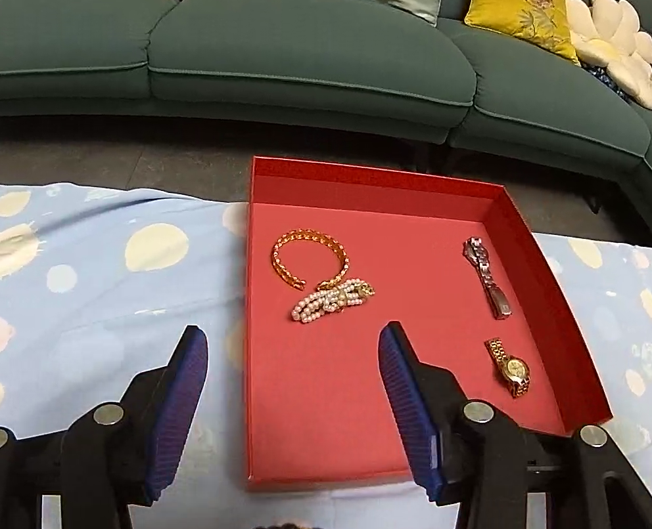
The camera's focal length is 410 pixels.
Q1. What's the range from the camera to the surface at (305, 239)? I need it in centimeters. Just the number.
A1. 33.1

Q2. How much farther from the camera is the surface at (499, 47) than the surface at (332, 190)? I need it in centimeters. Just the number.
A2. 55.4

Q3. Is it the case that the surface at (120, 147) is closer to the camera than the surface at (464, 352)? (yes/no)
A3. no

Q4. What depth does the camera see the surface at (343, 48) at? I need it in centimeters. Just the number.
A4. 73.7

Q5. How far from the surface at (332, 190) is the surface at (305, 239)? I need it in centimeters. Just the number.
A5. 5.0

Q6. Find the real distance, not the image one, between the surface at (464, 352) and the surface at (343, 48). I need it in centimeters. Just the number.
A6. 67.1

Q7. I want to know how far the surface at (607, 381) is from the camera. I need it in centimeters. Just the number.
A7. 29.4

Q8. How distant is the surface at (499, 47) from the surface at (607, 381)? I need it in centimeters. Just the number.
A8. 92.9

